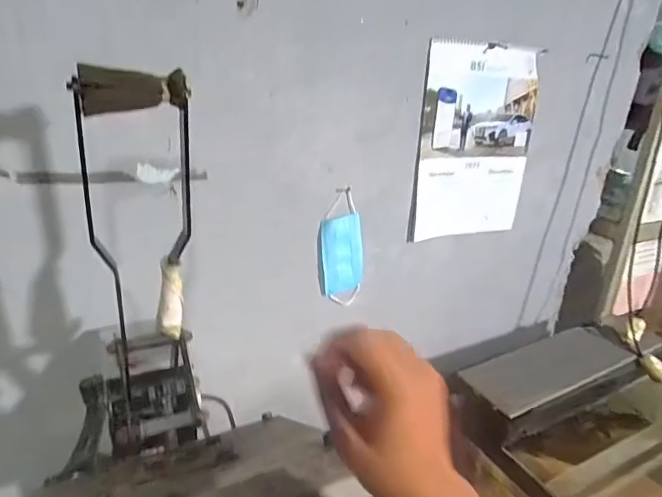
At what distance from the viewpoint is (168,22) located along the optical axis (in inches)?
29.84

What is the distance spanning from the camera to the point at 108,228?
76.7cm

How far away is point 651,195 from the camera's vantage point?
125.8cm

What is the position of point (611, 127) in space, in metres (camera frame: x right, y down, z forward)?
(0.768, -0.331, 1.268)

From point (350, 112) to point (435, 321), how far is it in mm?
692

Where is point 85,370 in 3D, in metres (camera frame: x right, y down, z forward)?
(-0.436, 0.216, 0.823)

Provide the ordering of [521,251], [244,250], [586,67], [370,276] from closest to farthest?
[244,250] < [370,276] < [586,67] < [521,251]

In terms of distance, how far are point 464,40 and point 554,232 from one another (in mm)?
632

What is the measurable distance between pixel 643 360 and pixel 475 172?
625 mm

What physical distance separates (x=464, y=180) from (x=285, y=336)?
0.535 m

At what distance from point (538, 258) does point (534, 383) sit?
348 millimetres

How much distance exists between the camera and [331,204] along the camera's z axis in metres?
0.960

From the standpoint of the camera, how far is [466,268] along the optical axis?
1.349m

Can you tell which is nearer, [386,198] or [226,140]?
[226,140]

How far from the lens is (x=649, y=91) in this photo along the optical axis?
1190 mm

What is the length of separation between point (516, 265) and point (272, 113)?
86.1 centimetres

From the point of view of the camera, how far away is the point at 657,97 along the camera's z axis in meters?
1.160

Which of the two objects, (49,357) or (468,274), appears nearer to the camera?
(49,357)

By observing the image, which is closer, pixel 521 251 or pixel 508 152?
pixel 508 152

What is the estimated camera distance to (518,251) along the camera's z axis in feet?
4.362

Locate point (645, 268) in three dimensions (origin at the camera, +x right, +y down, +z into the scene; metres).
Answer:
(0.828, 0.053, 1.220)

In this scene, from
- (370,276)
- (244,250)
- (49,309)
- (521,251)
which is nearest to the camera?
(49,309)

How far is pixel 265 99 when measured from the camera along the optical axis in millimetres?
836
